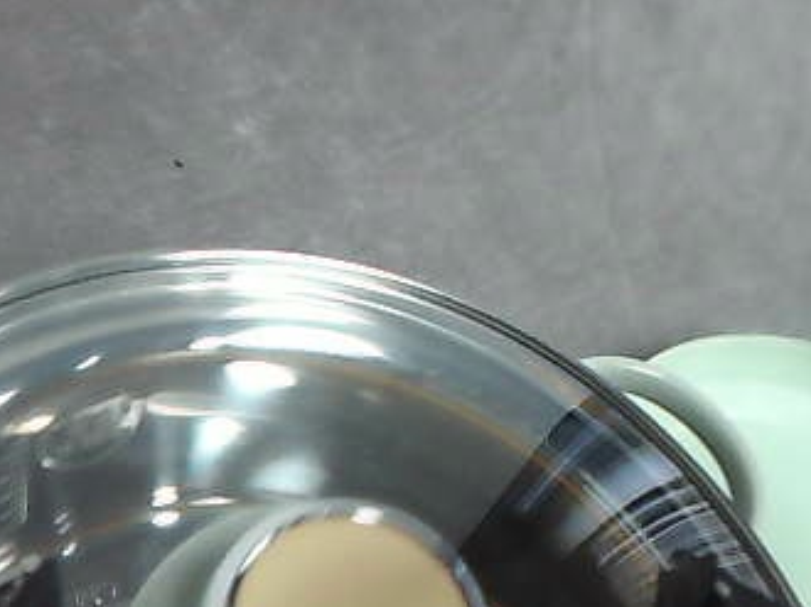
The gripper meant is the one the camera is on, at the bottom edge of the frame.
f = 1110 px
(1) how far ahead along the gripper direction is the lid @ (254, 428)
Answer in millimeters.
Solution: 158 millimeters
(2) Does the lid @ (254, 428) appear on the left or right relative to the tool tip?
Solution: Left
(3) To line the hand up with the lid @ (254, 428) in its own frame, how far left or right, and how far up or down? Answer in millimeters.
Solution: Left: 29 millimeters, down: 48 millimeters
